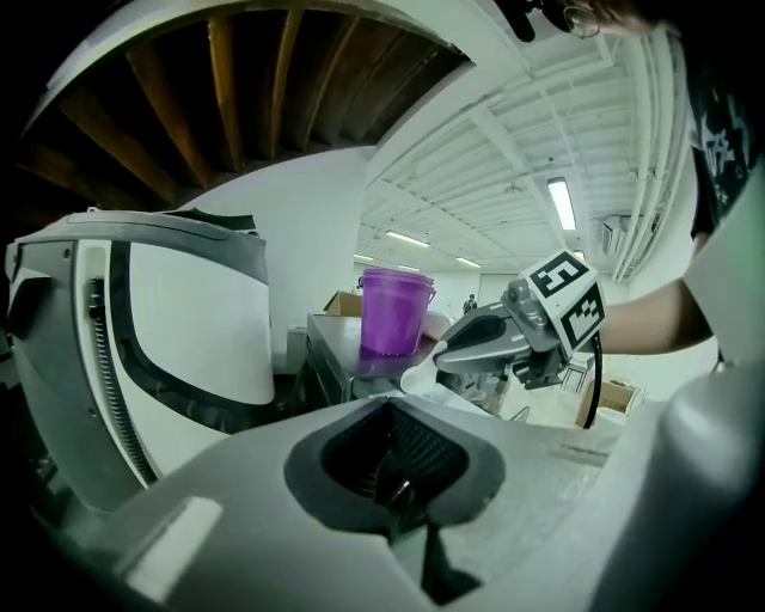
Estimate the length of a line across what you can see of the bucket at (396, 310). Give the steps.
Actual span ≈ 13.5 cm
Edges: (361, 312), (426, 312)
Span in the image = 426 - 361 = 65 px
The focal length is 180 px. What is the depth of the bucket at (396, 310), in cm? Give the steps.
Distance = focal length × actual span / span in the image = 180 × 13.5 / 65 = 37.4 cm
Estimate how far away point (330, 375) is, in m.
0.316
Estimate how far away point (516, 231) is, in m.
2.857
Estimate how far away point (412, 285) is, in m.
0.341
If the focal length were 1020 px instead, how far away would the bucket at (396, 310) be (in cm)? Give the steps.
Distance = focal length × actual span / span in the image = 1020 × 13.5 / 65 = 211.8 cm
